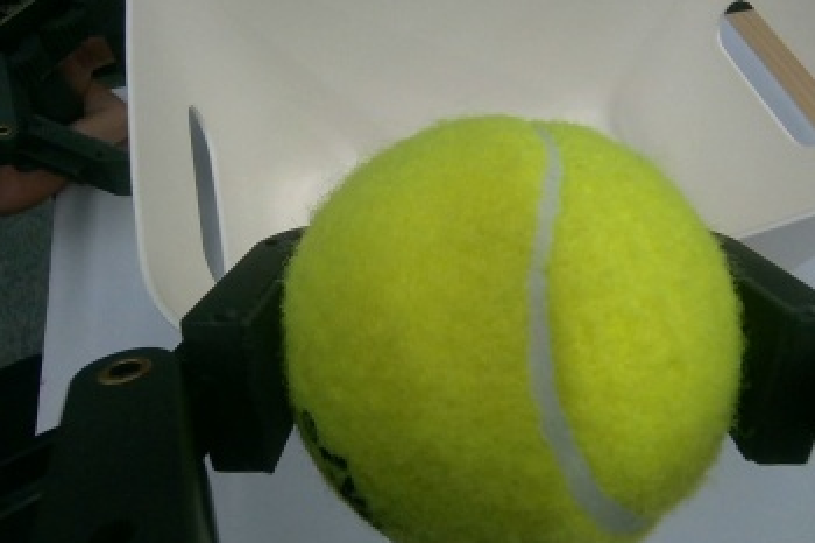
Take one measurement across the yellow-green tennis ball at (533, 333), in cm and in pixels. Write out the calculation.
True size: about 6.1 cm
Edge pixels: (287, 333), (739, 333)
Apparent size = 739 - 287 = 452 px
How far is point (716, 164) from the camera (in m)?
0.278
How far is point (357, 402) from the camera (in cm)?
5.9
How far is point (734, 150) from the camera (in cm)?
26.4
